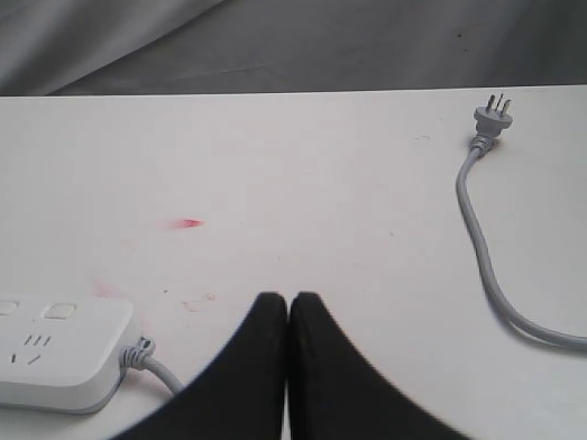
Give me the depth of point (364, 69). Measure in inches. roughly 48.5 in
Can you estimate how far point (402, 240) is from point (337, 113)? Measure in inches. roughly 9.5 in
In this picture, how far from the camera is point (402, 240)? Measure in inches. roughly 16.8 in
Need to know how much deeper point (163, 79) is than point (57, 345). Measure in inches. roughly 38.1 in
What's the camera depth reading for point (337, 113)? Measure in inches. roughly 24.6 in
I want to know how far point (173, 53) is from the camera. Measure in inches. roughly 49.3 in
